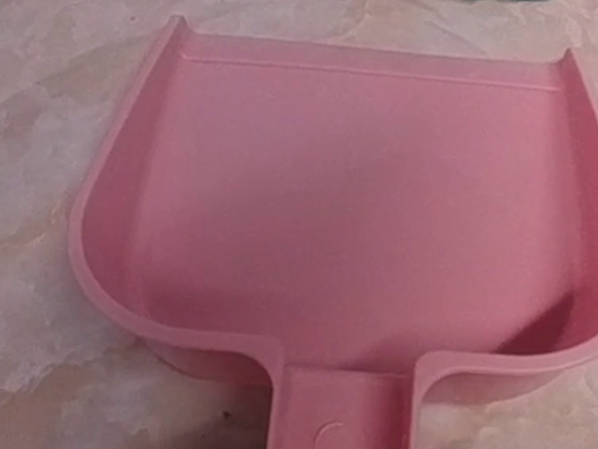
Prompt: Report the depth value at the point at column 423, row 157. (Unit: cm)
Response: Close to 16 cm.

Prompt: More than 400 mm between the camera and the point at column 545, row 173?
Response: Nope.

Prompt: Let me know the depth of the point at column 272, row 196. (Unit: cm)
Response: I'd estimate 16 cm.

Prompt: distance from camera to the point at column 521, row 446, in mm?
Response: The camera is 119 mm from the point at column 521, row 446.

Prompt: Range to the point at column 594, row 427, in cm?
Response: The point at column 594, row 427 sits about 12 cm away.

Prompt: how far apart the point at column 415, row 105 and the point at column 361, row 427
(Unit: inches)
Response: ~5 in

